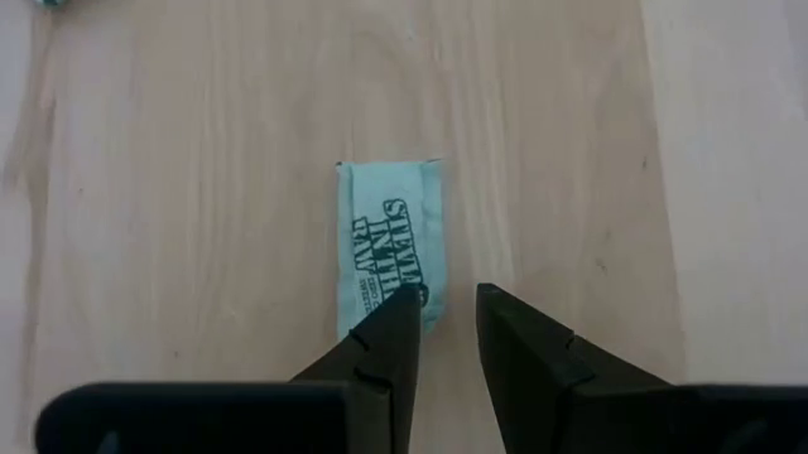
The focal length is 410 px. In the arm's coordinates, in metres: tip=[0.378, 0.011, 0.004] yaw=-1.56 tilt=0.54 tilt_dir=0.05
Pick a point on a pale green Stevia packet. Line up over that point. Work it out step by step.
Pale green Stevia packet: at (388, 240)
Where the gripper would land: (444, 299)
Error right in the image ≈ -0.017 m
Error up in the image ≈ 0.018 m
Image right, in the arm's axes = (cos(yaw), sin(yaw)) = (cos(-1.56), sin(-1.56)) = (0.011, -1.000)
Image up, in the arm's axes = (-sin(yaw), cos(yaw)) = (1.000, 0.011)
Move = error right × image right + error up × image up = -0.017 × (0.011, -1.000) + 0.018 × (1.000, 0.011) = (0.018, 0.017) m
Goal = tip + move = (0.378, 0.011) + (0.018, 0.017) = (0.396, 0.028) m
Length of the move = √(0.018² + 0.017²) = 0.025 m
Lined up before the move (within 0.02 m)? 0.025 ≥ 0.02, so no
